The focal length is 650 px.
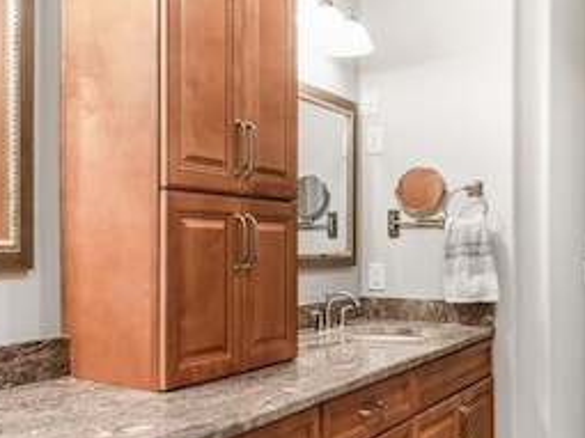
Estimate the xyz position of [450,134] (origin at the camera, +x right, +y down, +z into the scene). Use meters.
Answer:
(0.65, -0.36, 3.10)

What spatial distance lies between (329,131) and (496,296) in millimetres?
981

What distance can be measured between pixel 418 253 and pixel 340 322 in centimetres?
54

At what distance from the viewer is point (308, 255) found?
2777 millimetres

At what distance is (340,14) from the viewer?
2977 mm

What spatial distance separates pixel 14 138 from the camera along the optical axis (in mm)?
1527

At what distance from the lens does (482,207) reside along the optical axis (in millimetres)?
2970

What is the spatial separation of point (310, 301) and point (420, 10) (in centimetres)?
143

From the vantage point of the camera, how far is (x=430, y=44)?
316 centimetres

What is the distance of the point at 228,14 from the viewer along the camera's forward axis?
1761 mm

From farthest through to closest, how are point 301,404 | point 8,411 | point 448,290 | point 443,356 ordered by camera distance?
point 448,290 → point 443,356 → point 301,404 → point 8,411

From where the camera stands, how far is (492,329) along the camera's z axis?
2.92 m

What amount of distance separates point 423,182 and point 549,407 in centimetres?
106

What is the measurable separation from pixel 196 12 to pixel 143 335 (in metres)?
0.81

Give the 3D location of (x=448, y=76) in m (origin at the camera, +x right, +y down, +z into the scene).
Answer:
(0.64, -0.61, 3.11)

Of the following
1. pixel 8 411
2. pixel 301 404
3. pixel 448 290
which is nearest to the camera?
pixel 8 411

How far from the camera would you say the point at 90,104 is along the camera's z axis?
5.34ft

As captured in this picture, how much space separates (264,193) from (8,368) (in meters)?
0.85

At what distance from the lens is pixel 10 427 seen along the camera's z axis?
1125 mm

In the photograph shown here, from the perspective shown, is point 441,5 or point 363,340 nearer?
point 363,340

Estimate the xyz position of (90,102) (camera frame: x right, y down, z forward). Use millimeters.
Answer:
(-528, -304, 1627)

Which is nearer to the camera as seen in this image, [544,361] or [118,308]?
[118,308]
